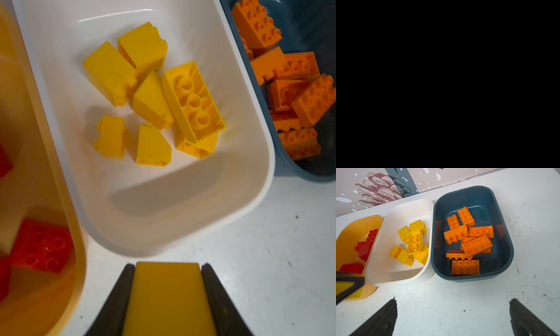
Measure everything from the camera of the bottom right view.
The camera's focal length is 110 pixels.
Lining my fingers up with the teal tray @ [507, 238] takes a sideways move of 10.5 cm right.
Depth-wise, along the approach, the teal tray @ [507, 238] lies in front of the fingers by 14.0 cm.
